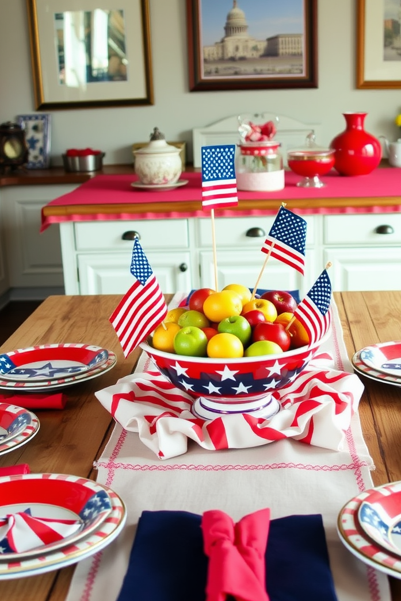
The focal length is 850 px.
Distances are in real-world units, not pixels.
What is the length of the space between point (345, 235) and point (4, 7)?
9.89 ft

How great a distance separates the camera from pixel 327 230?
11.0 ft

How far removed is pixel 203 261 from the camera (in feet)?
11.2

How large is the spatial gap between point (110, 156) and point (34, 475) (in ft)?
14.6

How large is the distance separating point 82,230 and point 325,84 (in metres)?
2.42

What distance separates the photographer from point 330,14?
16.6ft

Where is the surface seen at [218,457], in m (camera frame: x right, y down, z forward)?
(0.03, 0.24, 1.29)

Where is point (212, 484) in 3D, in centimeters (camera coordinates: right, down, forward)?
(2, 26, 120)

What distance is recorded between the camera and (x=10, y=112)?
5.40m

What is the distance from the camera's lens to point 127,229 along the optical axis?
3.38 metres

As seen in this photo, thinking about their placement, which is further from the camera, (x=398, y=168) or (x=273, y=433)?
(x=398, y=168)

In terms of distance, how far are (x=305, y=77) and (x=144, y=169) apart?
1.98 meters

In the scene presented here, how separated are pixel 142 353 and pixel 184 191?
1.83m

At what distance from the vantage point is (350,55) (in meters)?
5.14

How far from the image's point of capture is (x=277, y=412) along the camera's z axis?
141 centimetres

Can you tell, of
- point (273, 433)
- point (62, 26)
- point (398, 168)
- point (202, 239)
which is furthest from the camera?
point (62, 26)

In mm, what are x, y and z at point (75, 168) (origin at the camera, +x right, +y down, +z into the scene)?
(-739, -785, 5067)

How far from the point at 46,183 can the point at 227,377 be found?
381cm

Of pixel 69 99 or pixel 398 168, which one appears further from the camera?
pixel 69 99

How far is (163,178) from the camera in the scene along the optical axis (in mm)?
3598

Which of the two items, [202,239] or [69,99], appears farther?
[69,99]

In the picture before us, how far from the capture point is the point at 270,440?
52.1 inches

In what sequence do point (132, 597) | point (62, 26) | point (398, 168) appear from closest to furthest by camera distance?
point (132, 597), point (398, 168), point (62, 26)
